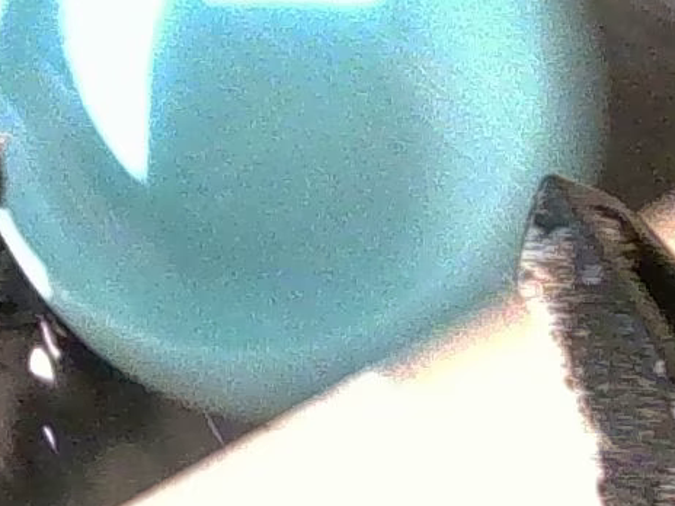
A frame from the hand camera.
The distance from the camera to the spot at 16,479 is 23 centimeters.
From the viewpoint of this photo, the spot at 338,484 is 25 centimeters away.
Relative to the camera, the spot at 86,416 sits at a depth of 24 centimeters.
